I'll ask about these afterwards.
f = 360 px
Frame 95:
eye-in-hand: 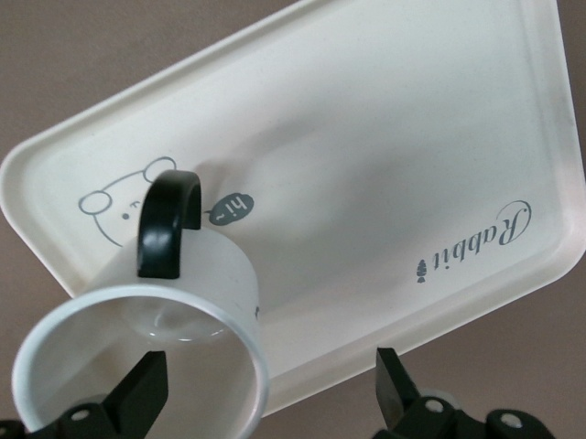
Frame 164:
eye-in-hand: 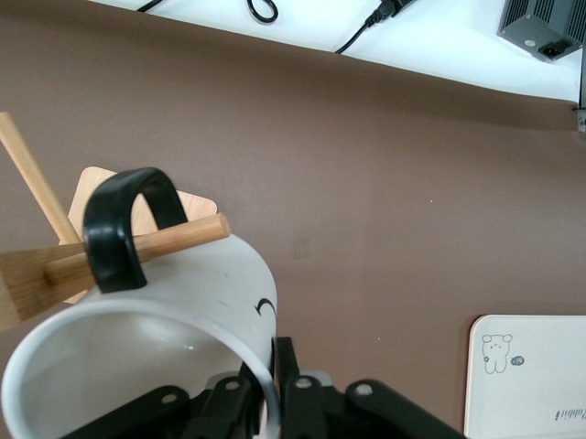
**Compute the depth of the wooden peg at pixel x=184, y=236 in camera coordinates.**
13.4 centimetres.

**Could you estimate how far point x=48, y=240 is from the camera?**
40.6 centimetres.

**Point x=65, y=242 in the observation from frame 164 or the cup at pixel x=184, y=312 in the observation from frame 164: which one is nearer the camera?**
The cup at pixel x=184, y=312 in the observation from frame 164.

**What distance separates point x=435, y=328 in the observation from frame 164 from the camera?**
53.9 centimetres.

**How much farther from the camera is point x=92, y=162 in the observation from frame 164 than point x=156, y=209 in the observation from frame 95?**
28.6 centimetres.

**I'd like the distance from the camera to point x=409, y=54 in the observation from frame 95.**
19.1 centimetres.

